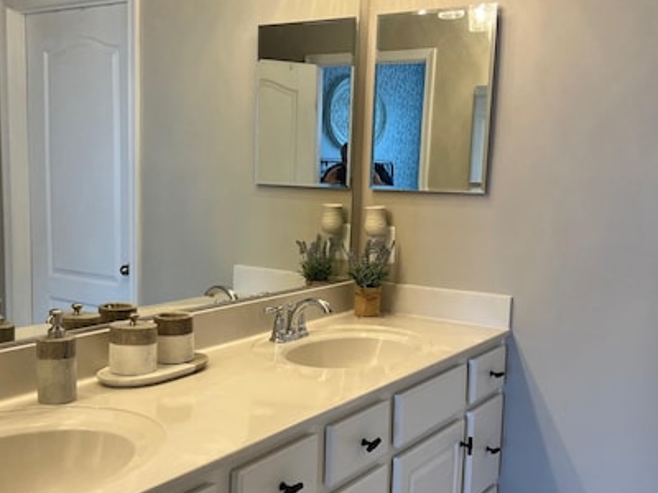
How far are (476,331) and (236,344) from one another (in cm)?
74

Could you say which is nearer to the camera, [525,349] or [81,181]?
[81,181]

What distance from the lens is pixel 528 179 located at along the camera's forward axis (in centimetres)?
234

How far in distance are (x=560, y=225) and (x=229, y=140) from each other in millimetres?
999

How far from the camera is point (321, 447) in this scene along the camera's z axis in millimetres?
1523

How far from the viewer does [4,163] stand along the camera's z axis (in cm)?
159

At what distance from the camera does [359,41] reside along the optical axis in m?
2.58

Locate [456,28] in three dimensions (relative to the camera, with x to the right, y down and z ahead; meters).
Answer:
(0.39, -0.66, 2.40)

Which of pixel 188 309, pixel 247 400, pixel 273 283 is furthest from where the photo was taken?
pixel 273 283

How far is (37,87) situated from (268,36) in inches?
33.0

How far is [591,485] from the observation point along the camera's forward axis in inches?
90.6

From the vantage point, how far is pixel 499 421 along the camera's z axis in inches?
93.5

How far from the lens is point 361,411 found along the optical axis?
164 cm

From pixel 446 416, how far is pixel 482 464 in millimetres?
342

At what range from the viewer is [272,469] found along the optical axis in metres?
1.37

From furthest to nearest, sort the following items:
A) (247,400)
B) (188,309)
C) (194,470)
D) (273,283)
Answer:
(273,283) → (188,309) → (247,400) → (194,470)

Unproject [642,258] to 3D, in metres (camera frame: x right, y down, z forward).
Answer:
(0.88, 0.04, 2.19)

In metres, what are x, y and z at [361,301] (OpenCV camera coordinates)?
(0.10, 0.18, 2.52)

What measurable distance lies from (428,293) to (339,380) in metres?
0.85

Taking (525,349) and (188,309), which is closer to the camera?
(188,309)

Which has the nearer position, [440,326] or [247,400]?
[247,400]

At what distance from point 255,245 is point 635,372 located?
1160 millimetres

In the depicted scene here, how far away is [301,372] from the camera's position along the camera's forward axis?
71.4 inches
